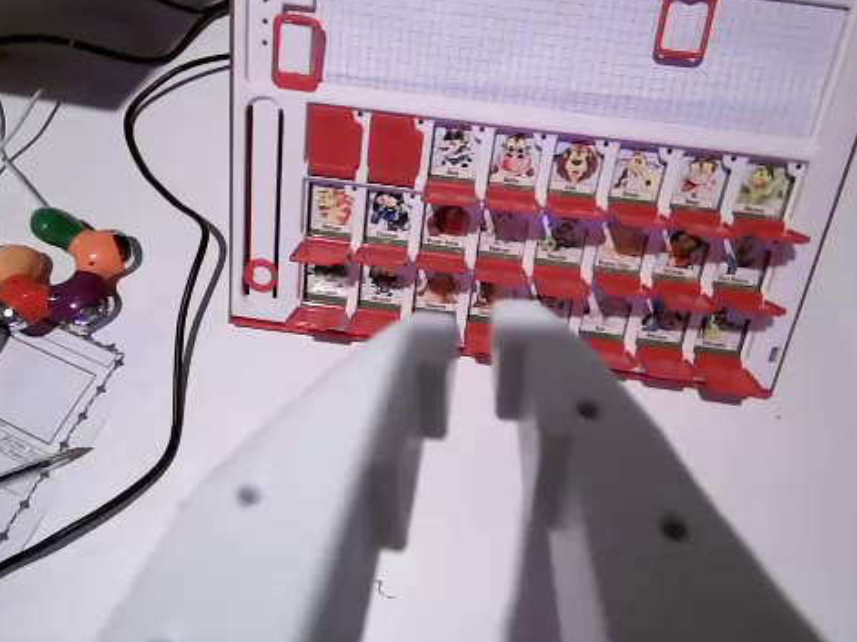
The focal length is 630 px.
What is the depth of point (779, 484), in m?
0.333
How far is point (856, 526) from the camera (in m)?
0.324
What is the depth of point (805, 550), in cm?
31.9
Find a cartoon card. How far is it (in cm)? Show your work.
Pixel: (701, 184)
Edge pixels: (695, 207), (707, 156)
Apparent span = sqrt((707 - 695)**2 + (207 - 156)**2) = 52 px
Real span ~ 2.6 cm
Distance from the camera = focal length * real span / apparent span = 630 * 2.6 / 52 = 31.5 cm
